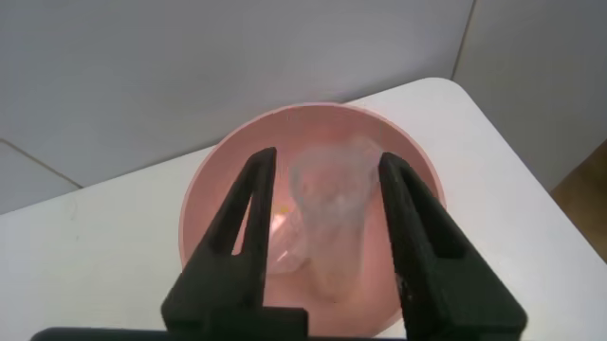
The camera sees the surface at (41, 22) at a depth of 7.2 in.
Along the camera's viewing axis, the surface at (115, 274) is 9.8 in out.
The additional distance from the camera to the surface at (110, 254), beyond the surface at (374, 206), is 1.9 in.
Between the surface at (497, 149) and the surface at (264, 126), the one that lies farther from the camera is the surface at (497, 149).
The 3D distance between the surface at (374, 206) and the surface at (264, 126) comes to 3.7 in.
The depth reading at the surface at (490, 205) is 8.9 in.
